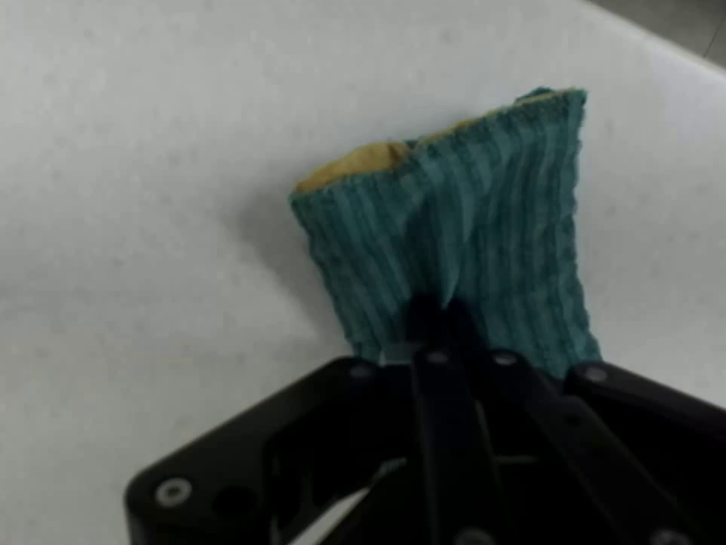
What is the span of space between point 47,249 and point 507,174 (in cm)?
13.8

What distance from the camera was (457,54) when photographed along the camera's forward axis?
6.42 inches

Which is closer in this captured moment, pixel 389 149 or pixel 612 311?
pixel 389 149

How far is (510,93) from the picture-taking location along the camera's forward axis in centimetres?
16.7

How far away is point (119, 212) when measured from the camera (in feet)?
0.546

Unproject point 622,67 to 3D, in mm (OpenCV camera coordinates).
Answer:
(76, -60, 167)

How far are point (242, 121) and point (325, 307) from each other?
63 mm

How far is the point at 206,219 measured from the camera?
0.169 metres

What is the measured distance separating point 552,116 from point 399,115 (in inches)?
1.77

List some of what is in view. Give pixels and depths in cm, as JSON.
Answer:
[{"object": "sponge", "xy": [482, 228], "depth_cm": 15.2}]

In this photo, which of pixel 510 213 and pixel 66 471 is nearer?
pixel 510 213

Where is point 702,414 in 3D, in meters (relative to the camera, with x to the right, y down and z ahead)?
(0.065, 0.027, 0.110)

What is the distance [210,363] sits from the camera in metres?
0.180

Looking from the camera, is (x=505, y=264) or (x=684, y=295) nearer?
(x=505, y=264)

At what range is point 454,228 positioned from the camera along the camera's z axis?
0.145 meters

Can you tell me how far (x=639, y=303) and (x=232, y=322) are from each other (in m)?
0.133

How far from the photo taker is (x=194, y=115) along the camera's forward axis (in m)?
0.162

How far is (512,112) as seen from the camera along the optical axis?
0.143 metres
